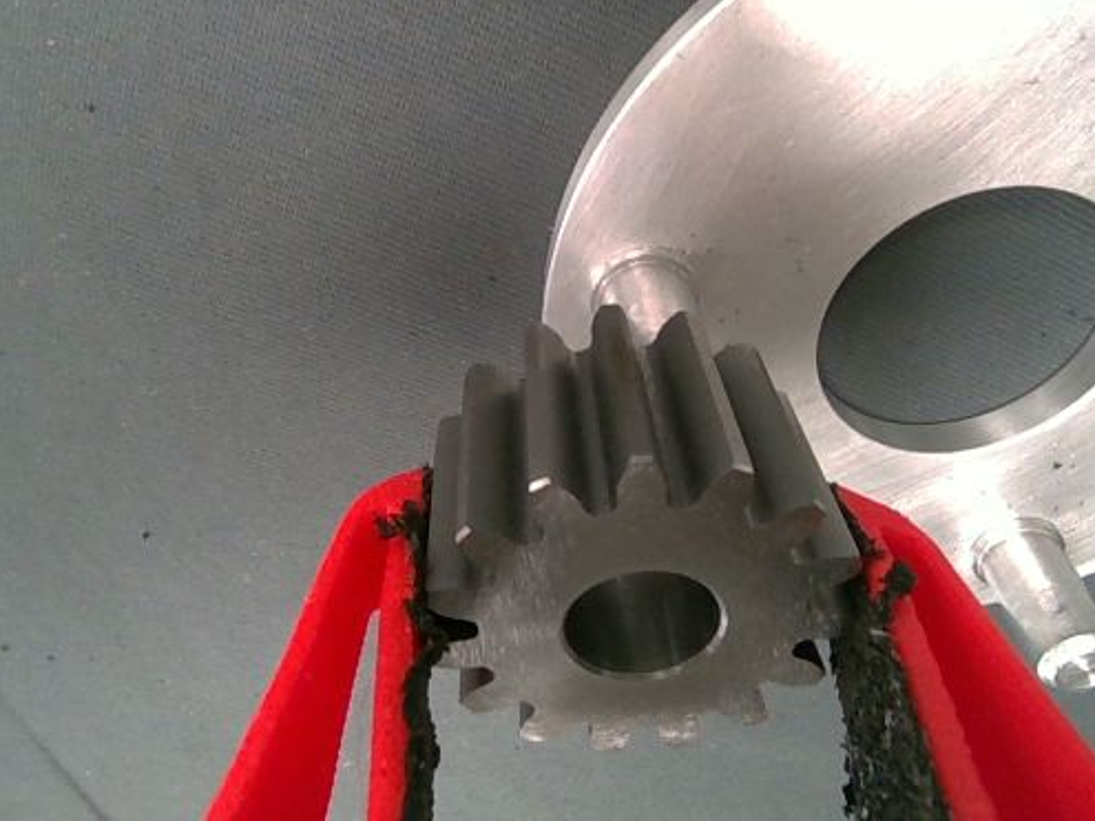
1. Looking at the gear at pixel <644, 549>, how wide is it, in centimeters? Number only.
3.6
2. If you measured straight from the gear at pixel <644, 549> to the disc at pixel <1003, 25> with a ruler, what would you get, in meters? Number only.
0.083
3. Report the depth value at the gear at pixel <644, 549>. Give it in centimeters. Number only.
7.4
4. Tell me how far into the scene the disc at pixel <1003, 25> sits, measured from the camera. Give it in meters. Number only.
0.109
